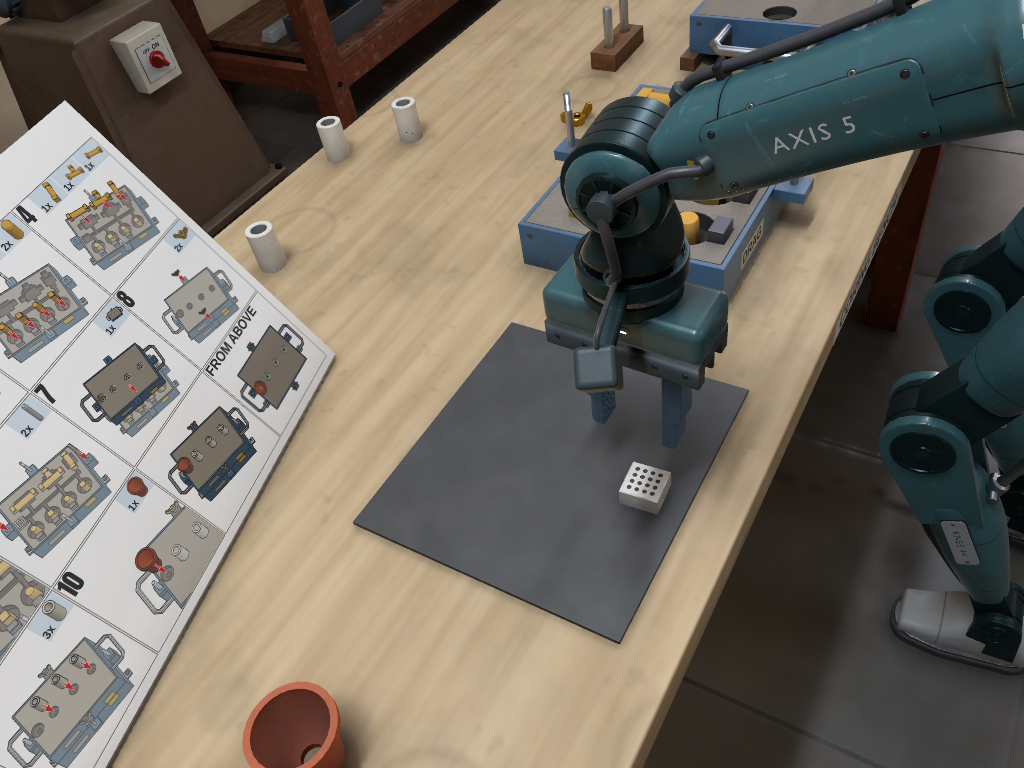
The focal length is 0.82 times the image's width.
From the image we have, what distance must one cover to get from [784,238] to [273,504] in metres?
0.542

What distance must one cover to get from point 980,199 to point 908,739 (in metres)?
1.412

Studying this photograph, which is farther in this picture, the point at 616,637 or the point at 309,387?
the point at 309,387

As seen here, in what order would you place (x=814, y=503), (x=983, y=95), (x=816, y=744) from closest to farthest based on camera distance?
(x=983, y=95) → (x=816, y=744) → (x=814, y=503)

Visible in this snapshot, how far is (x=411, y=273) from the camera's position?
0.879 meters

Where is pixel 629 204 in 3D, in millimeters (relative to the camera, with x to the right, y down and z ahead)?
(62, -94, 444)

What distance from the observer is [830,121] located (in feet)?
1.231

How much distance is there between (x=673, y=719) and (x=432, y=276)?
84.2cm

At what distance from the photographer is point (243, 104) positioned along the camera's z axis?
305.3 cm

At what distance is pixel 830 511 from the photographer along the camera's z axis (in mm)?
1532

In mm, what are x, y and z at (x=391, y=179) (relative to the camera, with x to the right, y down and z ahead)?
(-145, -246, 1014)

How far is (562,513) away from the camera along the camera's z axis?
2.091 ft

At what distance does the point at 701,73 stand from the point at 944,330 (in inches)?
38.32

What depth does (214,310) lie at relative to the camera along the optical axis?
709mm

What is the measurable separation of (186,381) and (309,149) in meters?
2.252

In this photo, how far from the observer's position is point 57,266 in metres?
0.616

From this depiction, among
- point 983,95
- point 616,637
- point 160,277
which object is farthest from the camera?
point 160,277

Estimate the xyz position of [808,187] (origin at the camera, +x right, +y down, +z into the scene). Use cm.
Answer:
(28.2, -18.7, 80.1)

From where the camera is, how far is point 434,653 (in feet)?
1.893

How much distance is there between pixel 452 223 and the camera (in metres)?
0.932

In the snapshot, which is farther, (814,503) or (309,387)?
(814,503)

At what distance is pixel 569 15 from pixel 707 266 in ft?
2.288
